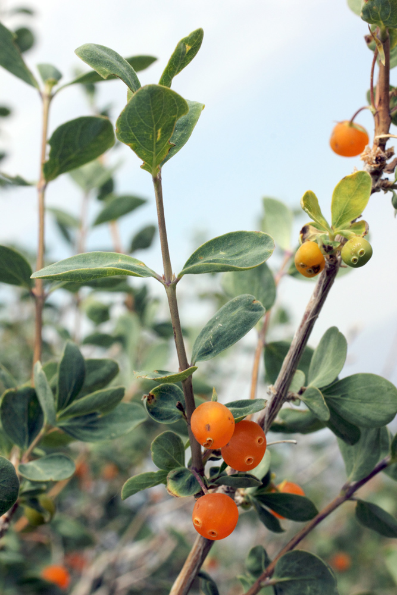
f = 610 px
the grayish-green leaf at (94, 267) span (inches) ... 0.8
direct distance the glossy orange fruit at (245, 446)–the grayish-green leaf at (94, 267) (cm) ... 4.0
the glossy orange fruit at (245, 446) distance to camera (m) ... 0.103
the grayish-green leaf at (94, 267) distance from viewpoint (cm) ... 10.3
